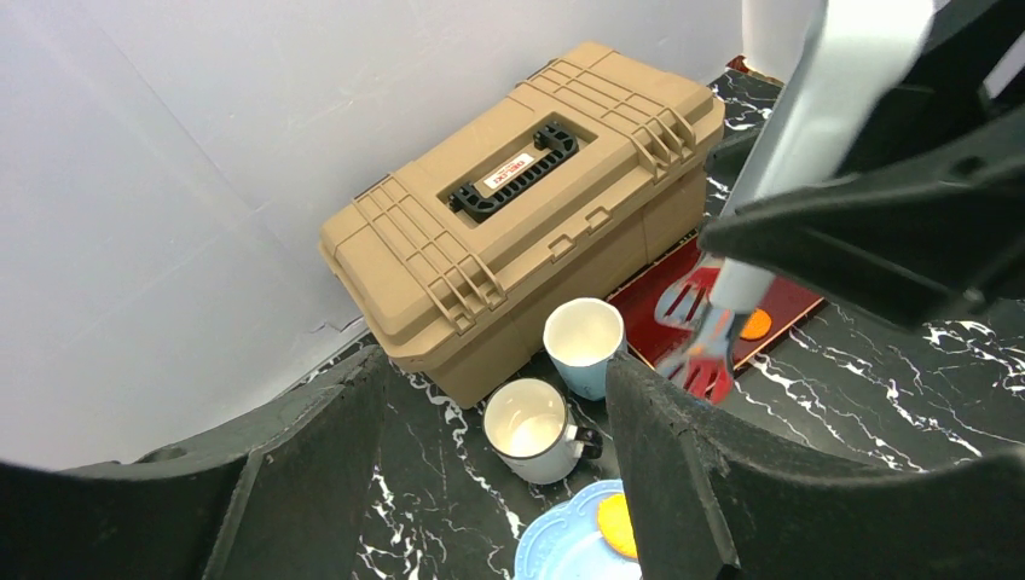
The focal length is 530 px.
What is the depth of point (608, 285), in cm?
65.3
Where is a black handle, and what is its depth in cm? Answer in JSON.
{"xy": [589, 435], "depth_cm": 50.1}
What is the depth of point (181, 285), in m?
0.621
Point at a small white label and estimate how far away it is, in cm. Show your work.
Location: (521, 162)
Edge pixels: (488, 186), (530, 155)
Span in pixels = √((530 − 488)² + (186 − 155)²) = 52 px
True span ≈ 5.9 cm
Depth = focal length × true span / span in pixels = 530 × 5.9 / 52 = 60.1 cm
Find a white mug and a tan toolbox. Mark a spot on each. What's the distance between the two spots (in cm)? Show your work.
White mug: at (536, 435), depth ≈ 51.2 cm
Tan toolbox: at (514, 224), depth ≈ 50.8 cm
Difference in the image plane ≈ 20.7 cm
Depth difference = 51.2 − 50.8 = 0.4 cm
Distance = √(difference in the image plane² + depth difference²) = √(20.7² + 0.4²) = 20.7 cm
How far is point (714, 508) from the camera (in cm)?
7.4
